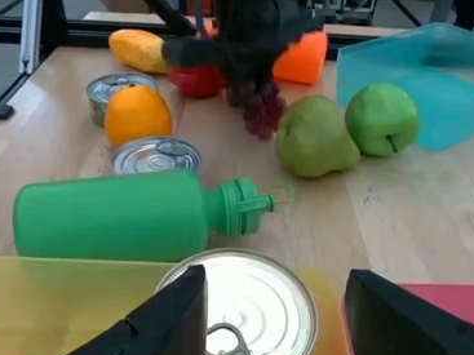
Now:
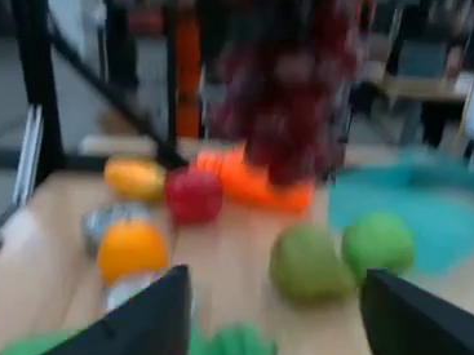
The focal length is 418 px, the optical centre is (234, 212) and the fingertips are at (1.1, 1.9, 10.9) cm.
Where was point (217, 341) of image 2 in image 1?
[217, 189]
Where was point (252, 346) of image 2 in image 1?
[249, 193]
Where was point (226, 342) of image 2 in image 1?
[225, 188]
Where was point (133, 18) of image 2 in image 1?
out of view
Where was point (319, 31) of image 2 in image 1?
out of view
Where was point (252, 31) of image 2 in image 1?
out of view
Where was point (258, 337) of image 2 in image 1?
[256, 188]
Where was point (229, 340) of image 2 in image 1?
[228, 189]
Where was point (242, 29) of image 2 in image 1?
out of view
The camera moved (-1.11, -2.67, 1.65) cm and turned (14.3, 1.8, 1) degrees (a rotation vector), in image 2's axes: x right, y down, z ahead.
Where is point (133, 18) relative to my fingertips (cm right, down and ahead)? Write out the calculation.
In image 1: out of view, so can't triangulate
Estimated depth ≈ 23.9 cm
Right of the camera = (x - centre x) * depth / focal length = (133 - 234) * 23.9 / 418 = -5.8 cm
Down from the camera = (y - centre y) * depth / focal length = (18 - 212) * 23.9 / 418 = -11.1 cm
From the fingertips = (right, down, depth) - fingertips = (-5.8, -11.1, 23.9) - (1.1, 1.9, 10.9) = (-6.9, -13.0, 13.0) cm
Is that point where the fingertips would close? no
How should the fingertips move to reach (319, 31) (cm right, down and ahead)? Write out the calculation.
In image 1: out of view, so can't triangulate
Estimated depth ≈ 17.6 cm
Right of the camera = (x - centre x) * depth / focal length = (319 - 234) * 17.6 / 418 = 3.6 cm
Down from the camera = (y - centre y) * depth / focal length = (31 - 212) * 17.6 / 418 = -7.6 cm
From the fingertips = (right, down, depth) - fingertips = (3.6, -7.6, 17.6) - (1.1, 1.9, 10.9) = (2.5, -9.5, 6.7) cm
Is that point where the fingertips would close? no
